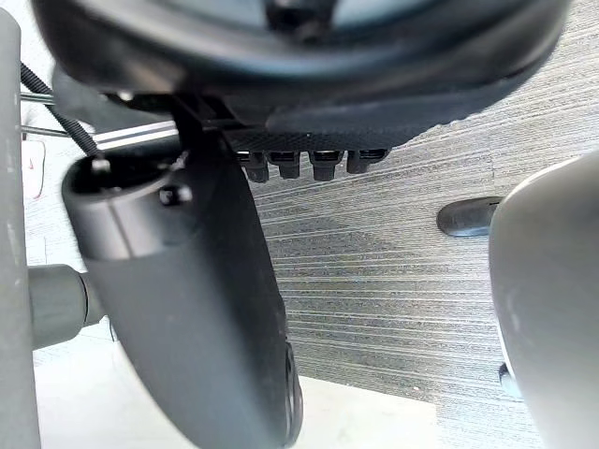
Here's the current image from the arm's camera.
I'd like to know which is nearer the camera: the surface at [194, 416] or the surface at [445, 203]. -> The surface at [194, 416].
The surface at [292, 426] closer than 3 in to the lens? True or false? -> False.
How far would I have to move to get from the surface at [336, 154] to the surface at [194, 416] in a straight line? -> 4.1 in.
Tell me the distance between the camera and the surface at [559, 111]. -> 18.8 in.
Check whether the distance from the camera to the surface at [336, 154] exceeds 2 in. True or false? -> True.
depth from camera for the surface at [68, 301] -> 12.3 in.
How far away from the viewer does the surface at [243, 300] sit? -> 3.4 in.
